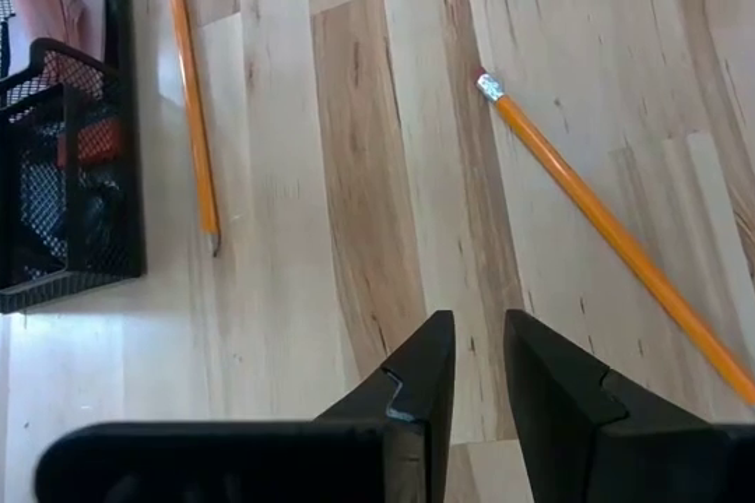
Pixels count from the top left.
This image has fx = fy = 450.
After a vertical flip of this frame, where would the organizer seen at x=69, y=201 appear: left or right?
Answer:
left
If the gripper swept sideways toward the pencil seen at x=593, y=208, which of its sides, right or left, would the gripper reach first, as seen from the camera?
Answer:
left
